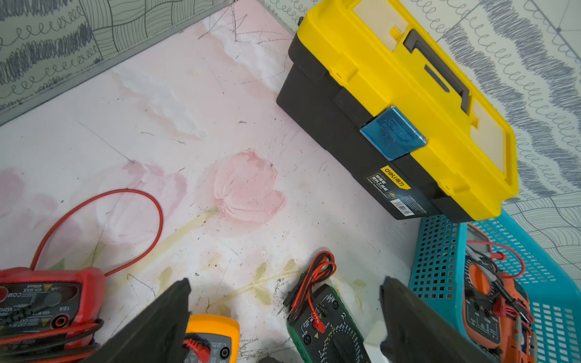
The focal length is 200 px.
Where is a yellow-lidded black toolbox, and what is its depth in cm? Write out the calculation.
Location: (376, 92)
Endpoints: (303, 19), (500, 210)
Apparent span = √((500 − 303)² + (210 − 19)²) = 274 px
True span ≈ 34.7 cm
Depth = focal length × true span ÷ apparent span = 200 × 34.7 ÷ 274 = 25.3 cm
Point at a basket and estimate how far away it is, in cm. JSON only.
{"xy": [436, 280], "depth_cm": 31.8}
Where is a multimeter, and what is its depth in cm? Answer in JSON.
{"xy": [215, 331], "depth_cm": 20.3}
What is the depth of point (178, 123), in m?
0.299
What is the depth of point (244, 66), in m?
0.382
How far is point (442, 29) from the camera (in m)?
0.360
